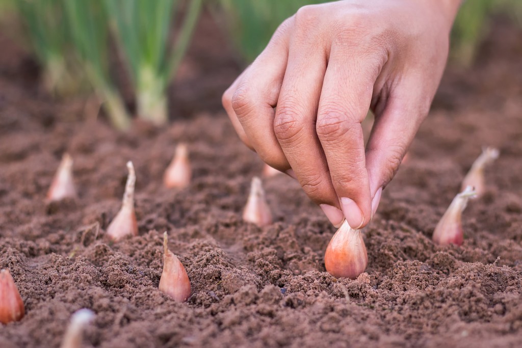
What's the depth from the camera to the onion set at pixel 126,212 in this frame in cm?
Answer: 37.7
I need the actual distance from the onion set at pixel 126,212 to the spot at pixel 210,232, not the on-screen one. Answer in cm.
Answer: 4.5
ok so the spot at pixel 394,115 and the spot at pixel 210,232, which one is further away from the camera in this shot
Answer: spot at pixel 210,232
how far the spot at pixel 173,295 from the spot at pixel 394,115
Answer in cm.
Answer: 12.5
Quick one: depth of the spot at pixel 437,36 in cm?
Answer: 35.3
